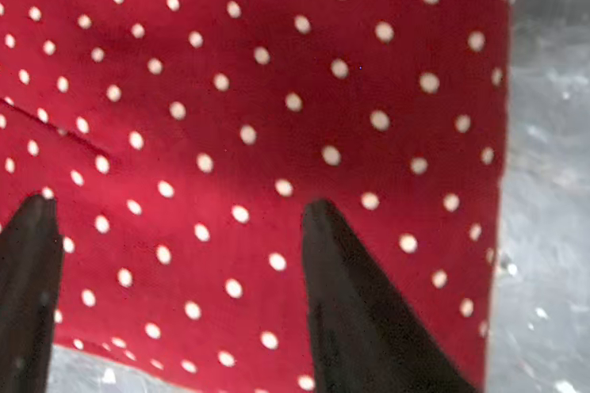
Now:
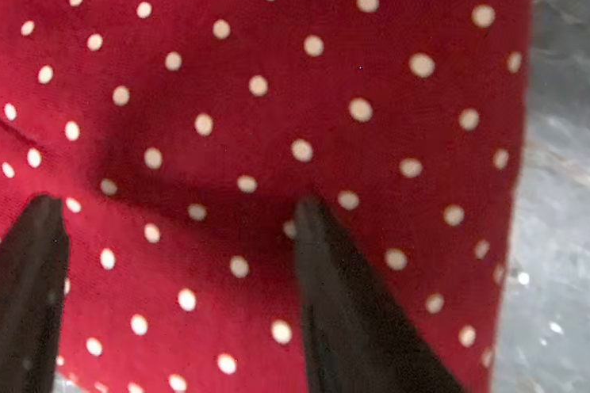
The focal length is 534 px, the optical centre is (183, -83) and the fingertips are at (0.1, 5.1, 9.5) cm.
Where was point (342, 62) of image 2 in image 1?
[354, 77]
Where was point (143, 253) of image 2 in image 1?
[194, 249]
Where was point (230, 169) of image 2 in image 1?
[270, 173]
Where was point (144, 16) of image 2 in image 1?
[196, 44]
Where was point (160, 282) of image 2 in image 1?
[210, 274]
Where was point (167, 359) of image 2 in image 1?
[217, 339]
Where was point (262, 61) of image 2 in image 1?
[296, 81]
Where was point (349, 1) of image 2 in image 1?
[368, 32]
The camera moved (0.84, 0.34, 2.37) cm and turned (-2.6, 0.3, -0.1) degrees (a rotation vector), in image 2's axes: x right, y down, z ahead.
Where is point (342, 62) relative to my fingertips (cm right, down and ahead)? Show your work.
Same point in image 1: (354, 77)
Lens distortion: small, but non-square pixels can throw off triangulation
Depth ≈ 9.9 cm
Right of the camera ≈ 3.0 cm
Down from the camera ≈ 2.5 cm
From the fingertips = (right, down, depth) - fingertips = (3.0, 2.5, 9.9) - (0.1, 5.1, 9.5) = (2.9, -2.6, 0.4) cm
Between the fingers? no
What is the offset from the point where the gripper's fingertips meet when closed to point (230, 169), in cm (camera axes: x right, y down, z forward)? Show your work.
Same point in image 1: (270, 173)
Lens distortion: small, but non-square pixels can throw off triangulation
Depth ≈ 10.5 cm
Right of the camera ≈ 0.9 cm
Down from the camera ≈ 4.6 cm
From the fingertips = (right, down, depth) - fingertips = (0.9, 4.6, 10.5) - (0.1, 5.1, 9.5) = (0.8, -0.5, 1.0) cm
Between the fingers? maybe
